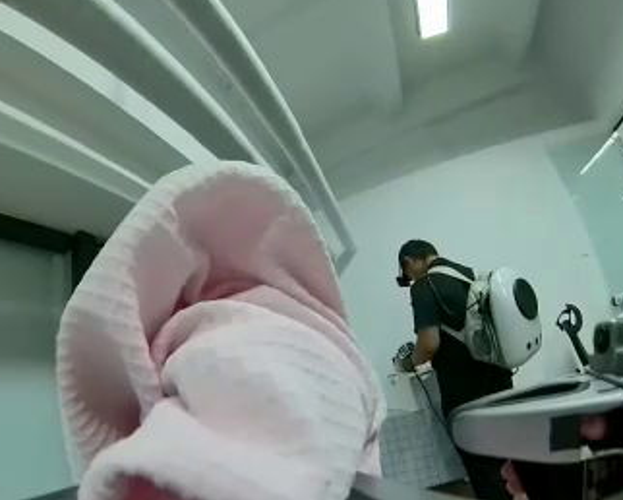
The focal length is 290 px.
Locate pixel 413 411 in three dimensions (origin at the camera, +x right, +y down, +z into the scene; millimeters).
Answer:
(626, 894, 1520)

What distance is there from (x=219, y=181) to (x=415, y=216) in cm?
267.8

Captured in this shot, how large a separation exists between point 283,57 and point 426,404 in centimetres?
256.3

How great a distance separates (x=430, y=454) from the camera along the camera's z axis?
1.38m

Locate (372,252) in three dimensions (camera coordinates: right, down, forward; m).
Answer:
(0.525, 0.018, 2.589)

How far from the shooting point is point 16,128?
0.50 meters

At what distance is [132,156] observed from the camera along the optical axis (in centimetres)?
94.0

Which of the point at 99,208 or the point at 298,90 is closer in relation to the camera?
the point at 99,208

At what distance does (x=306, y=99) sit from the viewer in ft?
8.66

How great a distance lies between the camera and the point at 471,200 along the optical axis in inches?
97.46

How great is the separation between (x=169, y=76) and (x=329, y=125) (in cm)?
247.1

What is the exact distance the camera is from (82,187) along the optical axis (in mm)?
694

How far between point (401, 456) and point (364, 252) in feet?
5.38

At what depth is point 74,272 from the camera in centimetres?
79.0

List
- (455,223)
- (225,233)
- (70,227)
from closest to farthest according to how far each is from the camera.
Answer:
(225,233) → (70,227) → (455,223)

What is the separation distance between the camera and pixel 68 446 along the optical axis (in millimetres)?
547

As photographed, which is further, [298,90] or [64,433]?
[298,90]

